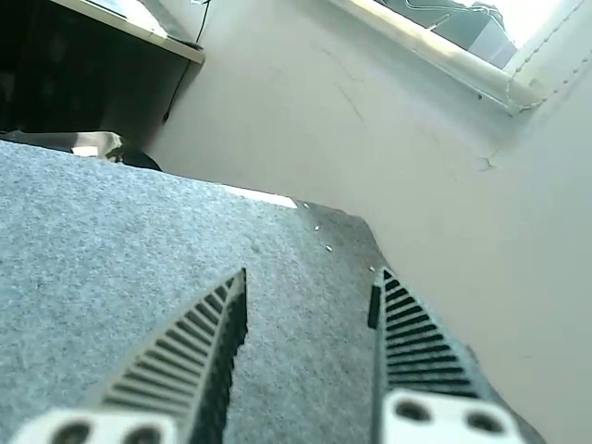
Input: i need the depth for the spot at pixel [440, 24]
(Unit: cm)
Output: It's roughly 55.8 cm from the lens.
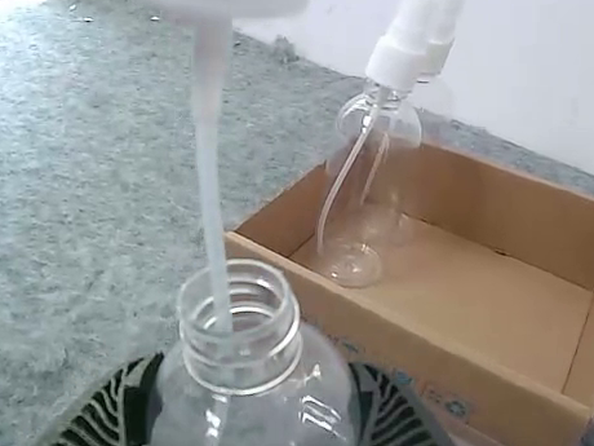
Input: i need the depth for the spot at pixel [39, 189]
(Unit: cm)
Output: It's roughly 35.4 cm from the lens.
